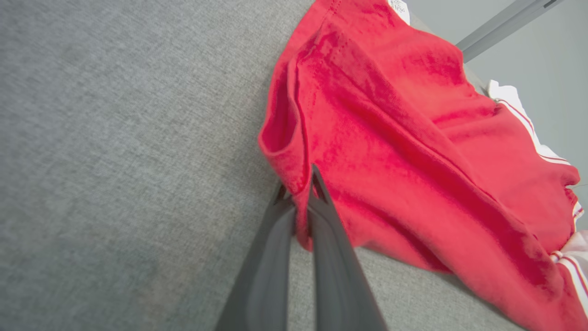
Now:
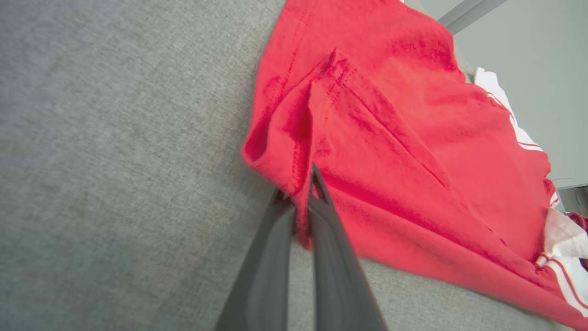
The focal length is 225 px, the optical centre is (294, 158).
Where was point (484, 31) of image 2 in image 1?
[504, 53]
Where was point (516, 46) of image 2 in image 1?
[539, 67]
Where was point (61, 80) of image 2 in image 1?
[79, 225]
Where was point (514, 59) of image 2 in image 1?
[537, 80]
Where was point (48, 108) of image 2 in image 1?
[67, 259]
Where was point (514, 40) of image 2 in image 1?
[536, 61]
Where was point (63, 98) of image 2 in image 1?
[81, 245]
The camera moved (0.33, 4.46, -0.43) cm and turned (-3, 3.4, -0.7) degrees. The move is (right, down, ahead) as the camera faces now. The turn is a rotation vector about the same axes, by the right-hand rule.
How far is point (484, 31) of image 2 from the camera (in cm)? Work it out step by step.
Match in image 1: (504, 53)
Lens distortion: too large to triangulate
Depth ≈ 56.6 cm
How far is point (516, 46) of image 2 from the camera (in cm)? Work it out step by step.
Match in image 1: (539, 67)
Lens distortion: too large to triangulate
Depth ≈ 56.0 cm
